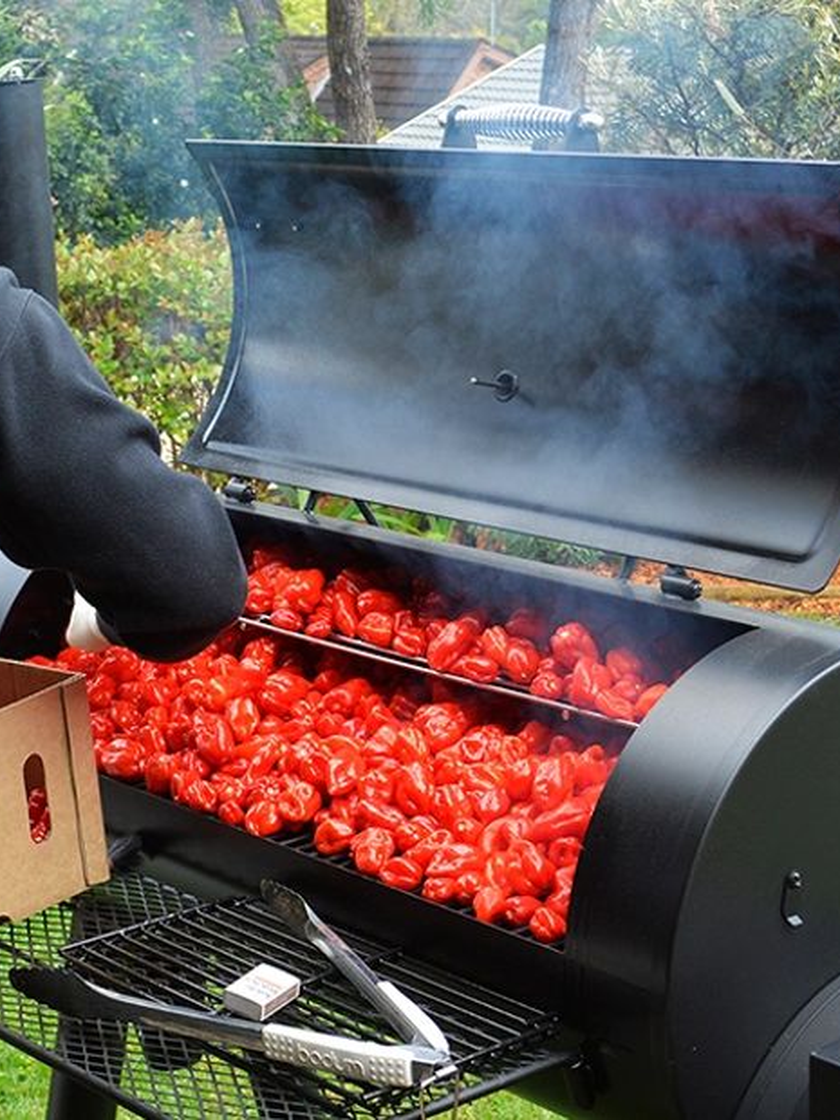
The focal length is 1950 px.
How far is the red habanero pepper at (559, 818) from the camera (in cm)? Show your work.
Opposite edges: (528, 824), (591, 816)
Actual span ≈ 7.8 cm
Span in the image = √((591 − 528)² + (824 − 816)²) = 64 px
Depth = focal length × actual span / span in the image = 1950 × 7.8 / 64 = 237.7 cm
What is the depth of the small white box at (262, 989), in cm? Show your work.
Opposite edges: (232, 1013), (289, 972)
Actual span ≈ 7.7 cm
Span in the image = √((289 − 232)² + (1013 − 972)²) = 70 px
Depth = focal length × actual span / span in the image = 1950 × 7.7 / 70 = 214.5 cm
